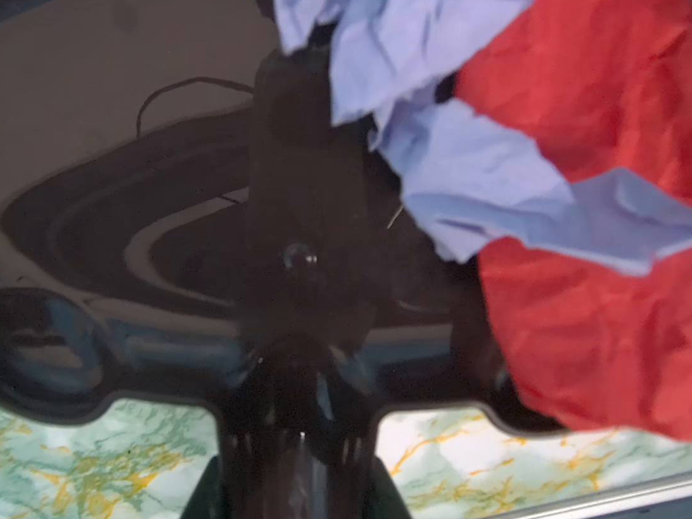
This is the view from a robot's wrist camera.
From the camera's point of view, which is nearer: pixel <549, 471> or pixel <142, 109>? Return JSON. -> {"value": "pixel <142, 109>"}
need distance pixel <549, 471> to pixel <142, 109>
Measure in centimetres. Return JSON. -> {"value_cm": 15.8}
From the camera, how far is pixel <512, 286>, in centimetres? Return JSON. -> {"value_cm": 7.2}
